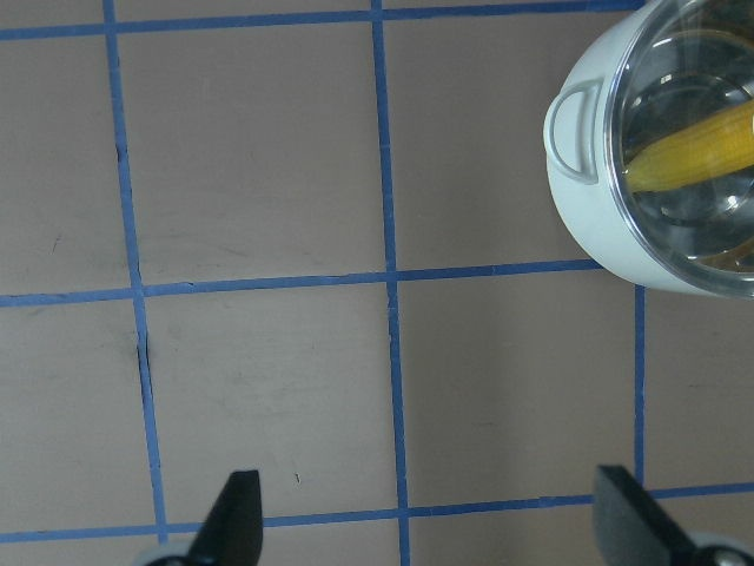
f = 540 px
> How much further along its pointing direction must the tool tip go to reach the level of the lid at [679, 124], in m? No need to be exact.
About 0.33 m.
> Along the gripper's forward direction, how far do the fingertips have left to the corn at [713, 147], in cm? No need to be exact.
About 28 cm along the axis.
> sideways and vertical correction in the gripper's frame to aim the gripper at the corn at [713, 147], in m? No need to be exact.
You'd move 0.25 m right and 0.14 m up.
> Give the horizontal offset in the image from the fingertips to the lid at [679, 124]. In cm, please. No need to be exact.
Maybe 25 cm right.
